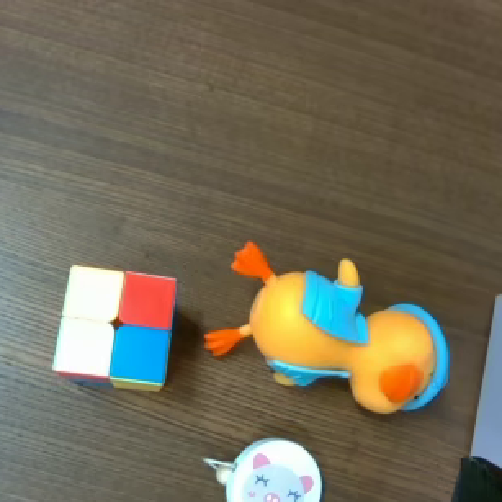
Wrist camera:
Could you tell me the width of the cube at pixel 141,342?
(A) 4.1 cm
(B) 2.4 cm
(B)
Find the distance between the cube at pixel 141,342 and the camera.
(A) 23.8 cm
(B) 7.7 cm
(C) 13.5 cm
(A)
